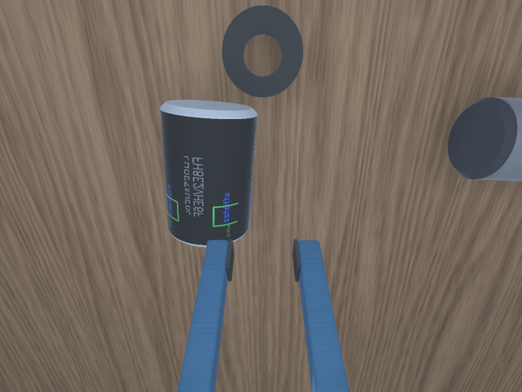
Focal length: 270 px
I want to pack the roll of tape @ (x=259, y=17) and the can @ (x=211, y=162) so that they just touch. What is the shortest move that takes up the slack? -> 0.3 inches
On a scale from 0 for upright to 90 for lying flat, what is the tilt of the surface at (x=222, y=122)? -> 68°
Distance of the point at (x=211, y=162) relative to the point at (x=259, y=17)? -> 4.5 inches
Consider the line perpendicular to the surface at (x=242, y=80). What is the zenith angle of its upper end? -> 0°
